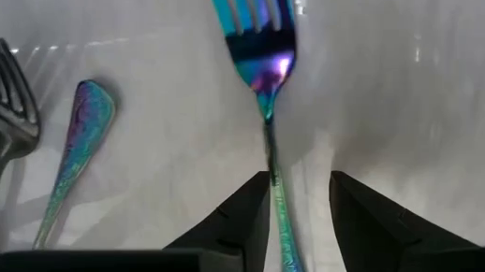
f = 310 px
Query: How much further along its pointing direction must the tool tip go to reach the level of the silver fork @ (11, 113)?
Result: roughly 1.1 in
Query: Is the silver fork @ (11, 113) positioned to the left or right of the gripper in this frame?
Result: left
